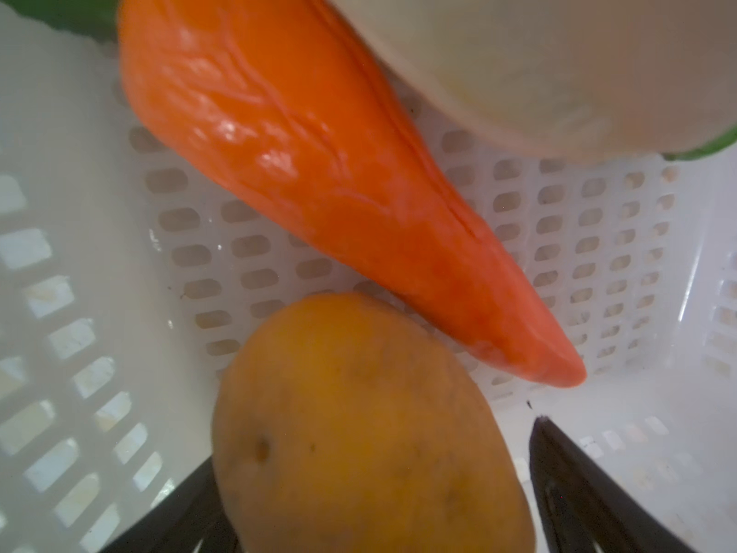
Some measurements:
* **horizontal and vertical TCP correction for the white basket at 618,240:** Right by 8.8 centimeters / up by 4.1 centimeters.
* **TCP to the white basket at 618,240 along tool axis:** 4.8 centimeters.
